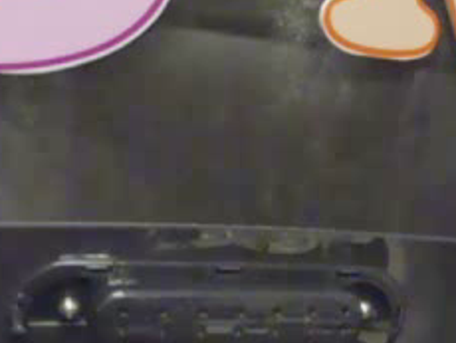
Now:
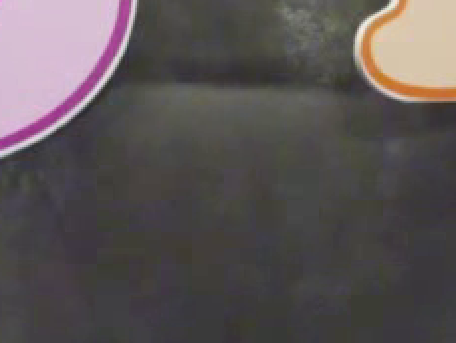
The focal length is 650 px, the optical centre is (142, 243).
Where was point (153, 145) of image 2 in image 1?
[174, 69]
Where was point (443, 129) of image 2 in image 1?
[382, 81]
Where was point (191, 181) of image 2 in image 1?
[199, 98]
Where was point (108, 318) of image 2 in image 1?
[129, 191]
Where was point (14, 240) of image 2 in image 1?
[70, 128]
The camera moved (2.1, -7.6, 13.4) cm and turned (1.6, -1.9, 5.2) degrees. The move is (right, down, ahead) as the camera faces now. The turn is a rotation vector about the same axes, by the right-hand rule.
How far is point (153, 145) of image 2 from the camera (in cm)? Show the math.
Same point in image 1: (174, 69)
Lens distortion: too large to triangulate
Depth ≈ 32.3 cm
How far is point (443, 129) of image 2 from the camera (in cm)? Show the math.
Same point in image 1: (382, 81)
Lens distortion: too large to triangulate
Depth ≈ 33.9 cm
